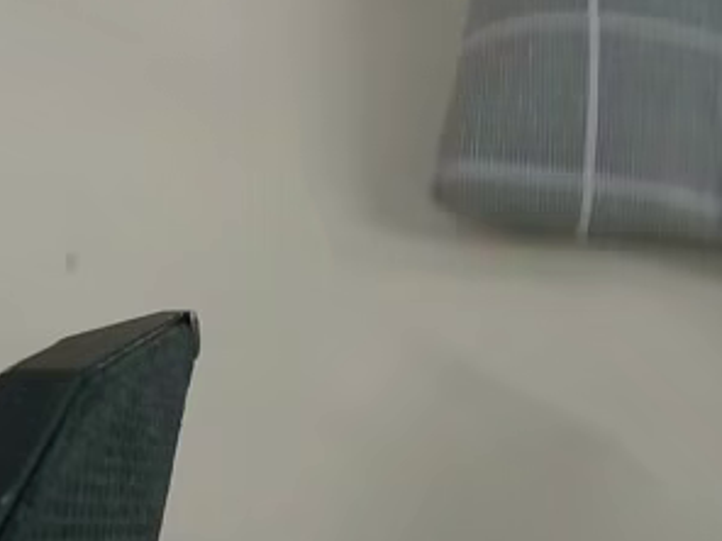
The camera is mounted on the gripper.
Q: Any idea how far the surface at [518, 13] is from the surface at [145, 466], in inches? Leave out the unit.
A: 5.6
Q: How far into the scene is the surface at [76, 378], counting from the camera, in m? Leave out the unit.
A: 0.075
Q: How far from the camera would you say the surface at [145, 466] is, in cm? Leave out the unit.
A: 8.7
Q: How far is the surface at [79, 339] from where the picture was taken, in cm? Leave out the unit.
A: 9.2
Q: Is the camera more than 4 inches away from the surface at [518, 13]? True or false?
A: True
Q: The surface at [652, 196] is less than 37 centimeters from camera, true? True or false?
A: True
